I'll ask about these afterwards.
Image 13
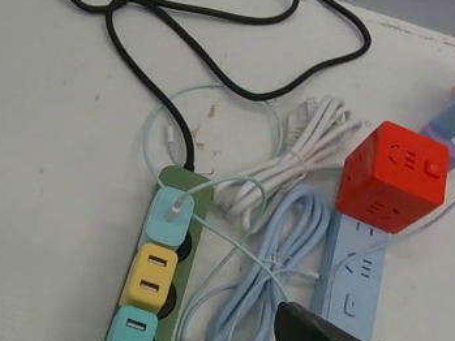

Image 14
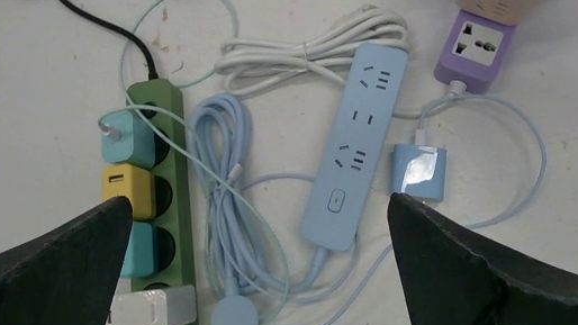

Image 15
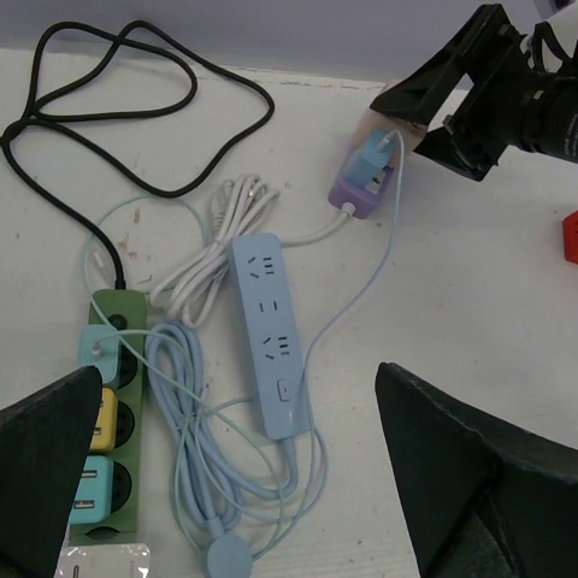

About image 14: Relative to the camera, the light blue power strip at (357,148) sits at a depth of 356 millimeters.
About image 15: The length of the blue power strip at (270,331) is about 175 millimeters.
